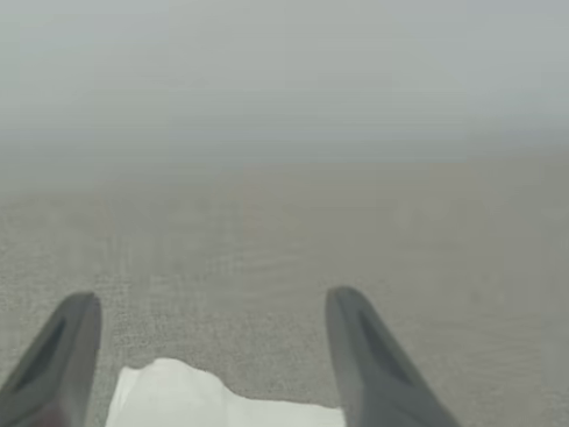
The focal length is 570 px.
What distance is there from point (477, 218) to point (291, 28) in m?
0.217

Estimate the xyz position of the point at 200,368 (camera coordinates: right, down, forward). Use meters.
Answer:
(-0.038, 0.070, 0.253)

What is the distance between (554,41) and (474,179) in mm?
247

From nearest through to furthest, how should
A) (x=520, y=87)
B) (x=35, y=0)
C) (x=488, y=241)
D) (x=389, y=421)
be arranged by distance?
(x=389, y=421) → (x=488, y=241) → (x=35, y=0) → (x=520, y=87)

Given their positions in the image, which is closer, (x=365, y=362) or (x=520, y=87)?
(x=365, y=362)

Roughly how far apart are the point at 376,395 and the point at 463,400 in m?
0.203

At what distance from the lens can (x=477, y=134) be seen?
622mm

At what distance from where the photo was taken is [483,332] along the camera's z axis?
0.294 metres

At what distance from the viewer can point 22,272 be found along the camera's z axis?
0.279 metres

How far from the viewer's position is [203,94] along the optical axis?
0.489 m

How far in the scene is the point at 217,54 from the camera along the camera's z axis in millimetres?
466

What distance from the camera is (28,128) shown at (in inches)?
18.08

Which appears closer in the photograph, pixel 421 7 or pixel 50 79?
pixel 50 79

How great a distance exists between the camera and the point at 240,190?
35.5 centimetres

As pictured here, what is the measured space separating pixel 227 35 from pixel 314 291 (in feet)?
0.815

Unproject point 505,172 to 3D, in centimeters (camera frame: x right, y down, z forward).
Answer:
(15.1, -2.8, 41.0)

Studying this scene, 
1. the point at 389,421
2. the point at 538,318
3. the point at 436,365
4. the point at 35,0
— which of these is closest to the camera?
the point at 389,421

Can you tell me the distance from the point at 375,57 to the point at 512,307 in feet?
0.917

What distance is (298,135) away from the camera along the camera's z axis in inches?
21.60

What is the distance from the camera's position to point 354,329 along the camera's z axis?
91 mm

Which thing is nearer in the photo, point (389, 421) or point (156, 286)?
point (389, 421)

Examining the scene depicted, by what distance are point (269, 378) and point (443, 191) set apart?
7.44 inches

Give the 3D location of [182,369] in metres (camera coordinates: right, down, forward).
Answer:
(-0.047, 0.070, 0.251)
